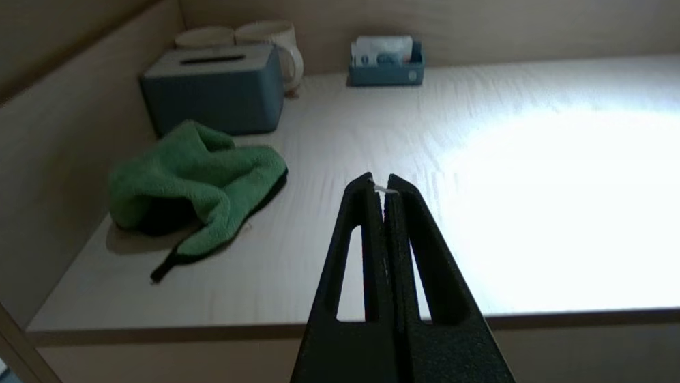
* **camera range to the spot at pixel 330,8:** 71.0cm
* **range to the spot at pixel 8,24:** 37.4cm
* **camera range gap the spot at pixel 129,0 over the spot at pixel 91,219:** 12.9cm
* **viewer distance to the spot at pixel 20,261:** 34.8cm
* **viewer distance to the spot at pixel 55,224:** 39.4cm
